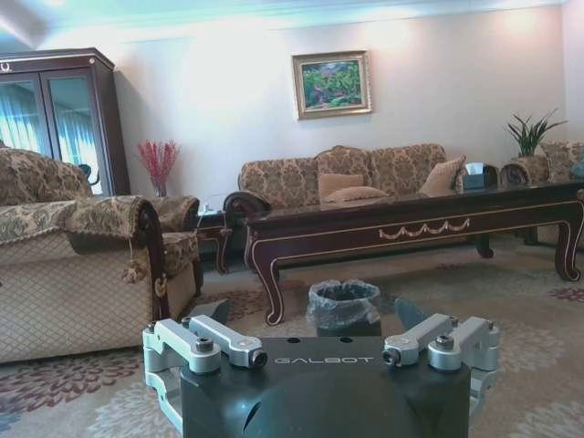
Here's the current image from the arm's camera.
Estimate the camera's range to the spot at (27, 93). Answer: Roughly 323.0 cm from the viewpoint.
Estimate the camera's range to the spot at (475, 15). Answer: Roughly 387.6 cm from the viewpoint.
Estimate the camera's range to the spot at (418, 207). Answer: Roughly 171.8 cm from the viewpoint.
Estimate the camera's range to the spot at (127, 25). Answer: Roughly 361.4 cm from the viewpoint.
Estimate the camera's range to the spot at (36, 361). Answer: Roughly 154.7 cm from the viewpoint.
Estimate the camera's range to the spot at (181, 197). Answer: Roughly 238.7 cm from the viewpoint.
